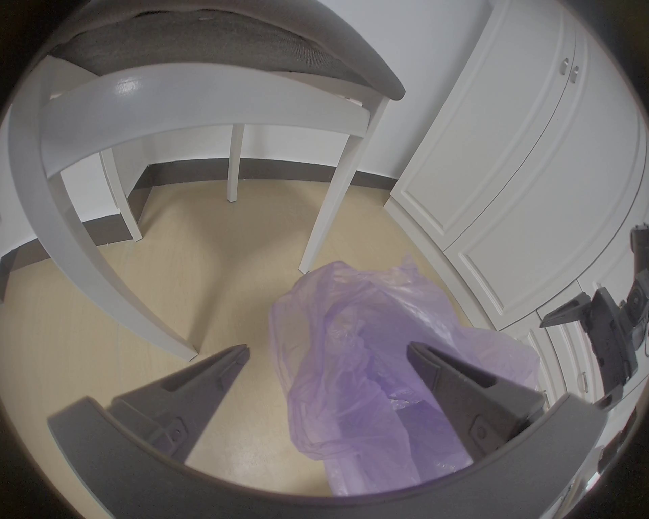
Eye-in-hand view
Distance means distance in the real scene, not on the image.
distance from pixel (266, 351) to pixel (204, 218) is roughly 43.0 centimetres
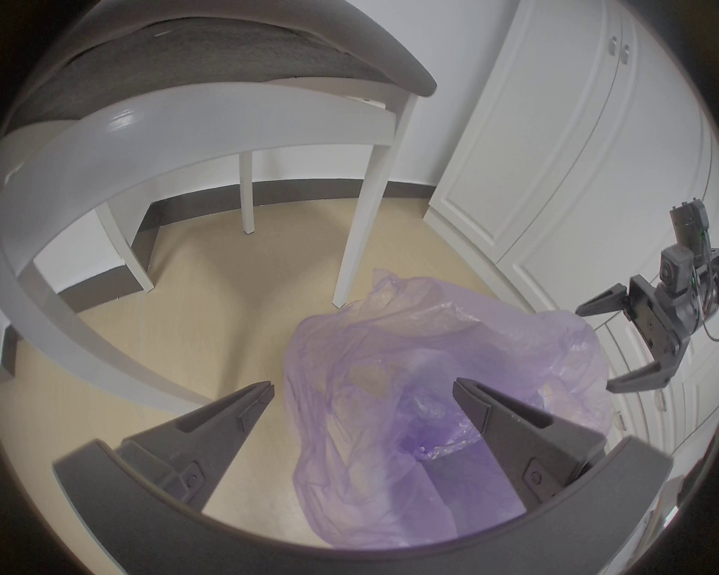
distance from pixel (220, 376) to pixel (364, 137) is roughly 42.4 centimetres
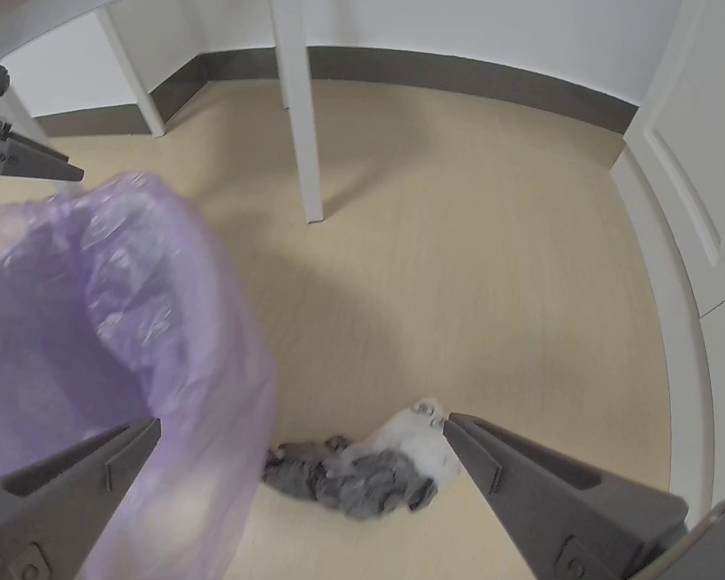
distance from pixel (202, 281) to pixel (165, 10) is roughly 82.5 centimetres
